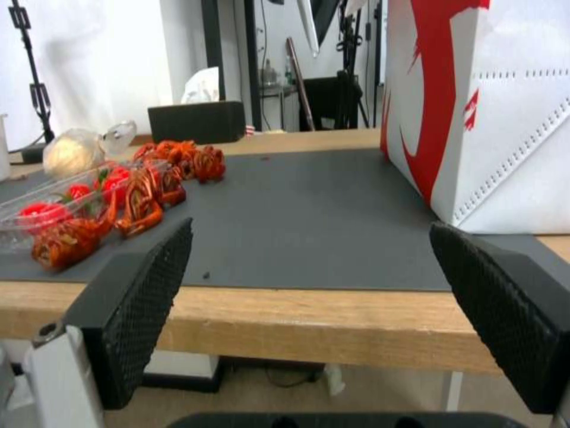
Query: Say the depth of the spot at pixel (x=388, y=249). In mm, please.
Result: Roughly 234 mm.
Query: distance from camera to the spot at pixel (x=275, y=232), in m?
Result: About 0.281 m.
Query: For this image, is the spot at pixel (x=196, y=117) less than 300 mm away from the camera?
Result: no
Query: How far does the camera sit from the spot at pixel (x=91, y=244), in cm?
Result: 26.4 cm, roughly.
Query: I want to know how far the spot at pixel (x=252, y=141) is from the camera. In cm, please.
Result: 72.7 cm.
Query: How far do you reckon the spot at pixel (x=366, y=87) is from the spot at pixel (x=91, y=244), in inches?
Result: Roughly 98.1 in in a straight line.
